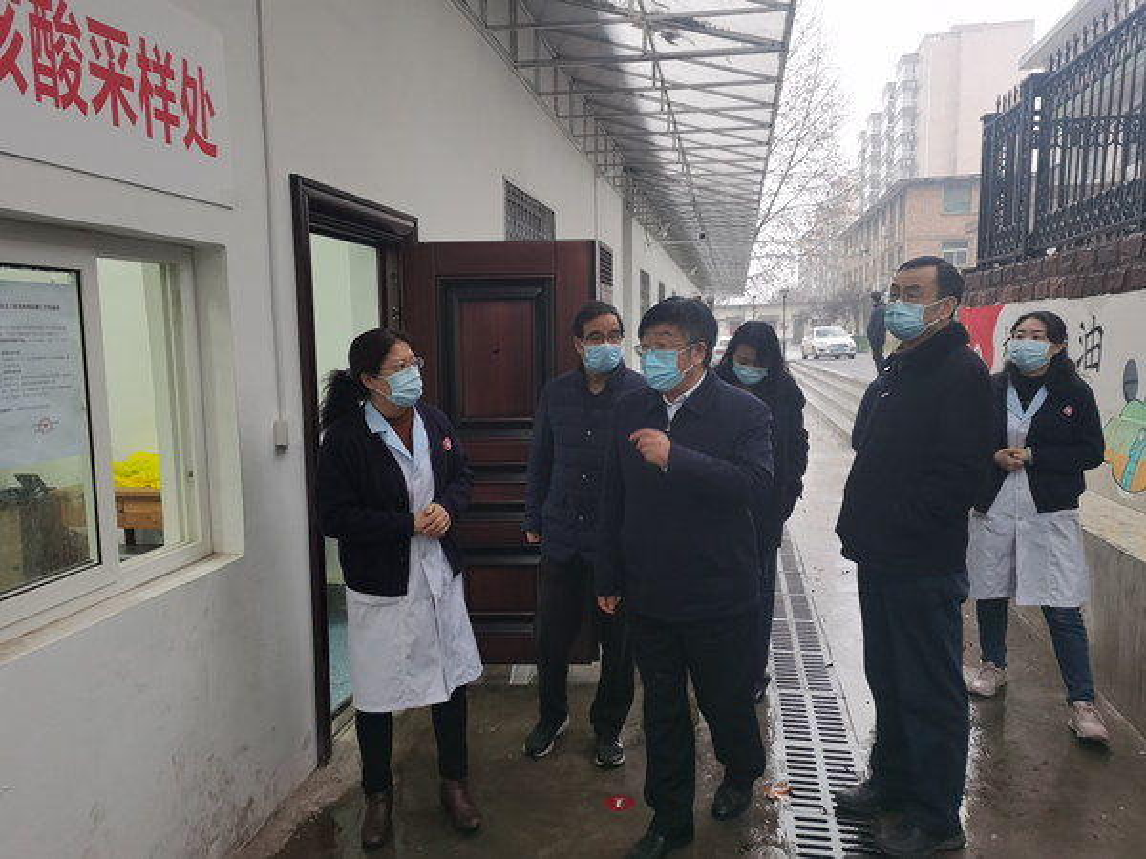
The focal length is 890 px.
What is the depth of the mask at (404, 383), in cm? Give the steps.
Endpoints: (408, 366), (408, 406)
Real size ≈ 12.3 cm
Apparent size = 406 − 366 = 40 px
Distance from the camera = focal length × real size / apparent size = 890 × 12.3 / 40 = 273.7 cm
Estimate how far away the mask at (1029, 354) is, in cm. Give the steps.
Endpoints: (1007, 356), (1050, 356)
Real size ≈ 16.7 cm
Apparent size = 1050 − 1007 = 43 px
Distance from the camera = focal length × real size / apparent size = 890 × 16.7 / 43 = 345.7 cm
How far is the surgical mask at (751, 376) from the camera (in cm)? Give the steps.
Endpoints: (732, 368), (767, 374)
Real size ≈ 14.7 cm
Apparent size = √((767 − 732)² + (374 − 368)²) = 36 px
Distance from the camera = focal length × real size / apparent size = 890 × 14.7 / 36 = 363.4 cm
